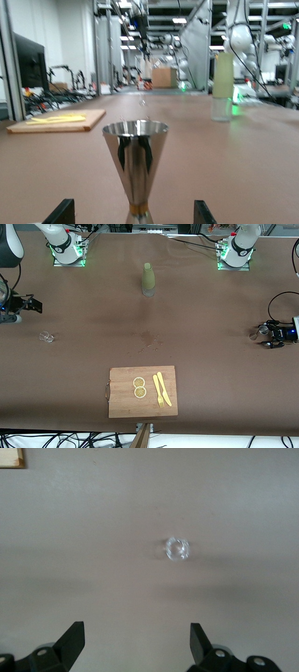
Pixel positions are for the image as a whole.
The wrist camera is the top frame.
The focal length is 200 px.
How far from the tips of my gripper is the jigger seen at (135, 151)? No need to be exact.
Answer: 5 centimeters
